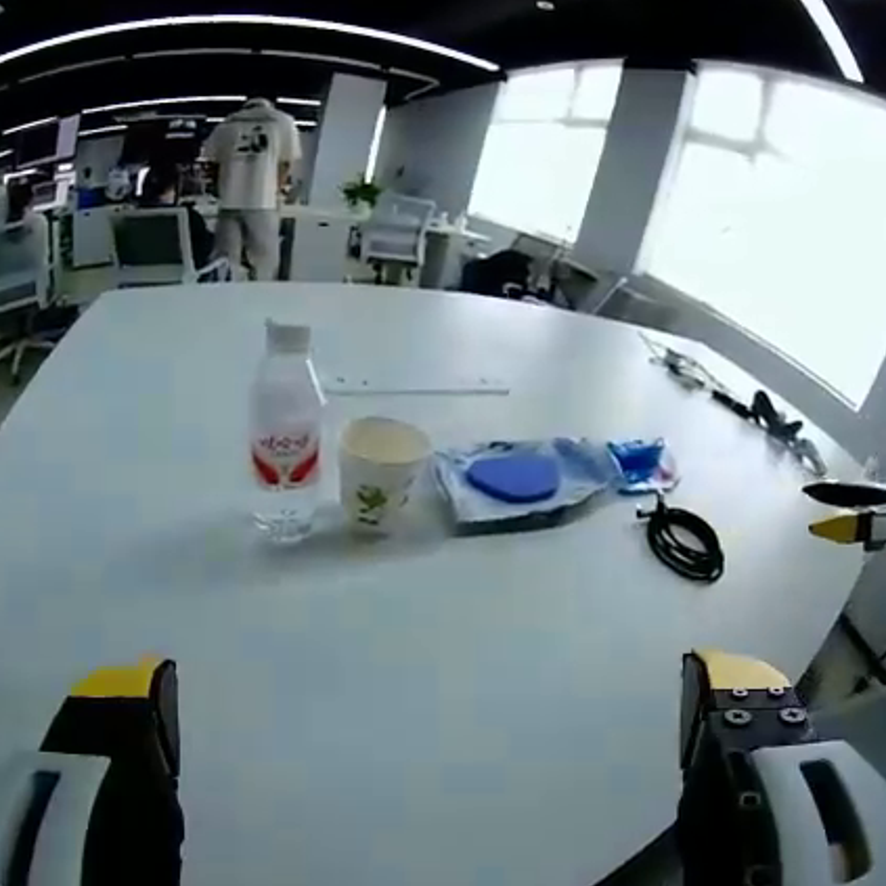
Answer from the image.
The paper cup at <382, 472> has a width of 6.6cm.
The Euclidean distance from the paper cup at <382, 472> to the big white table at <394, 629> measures 11.6cm.
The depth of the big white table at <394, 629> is 29.8cm.
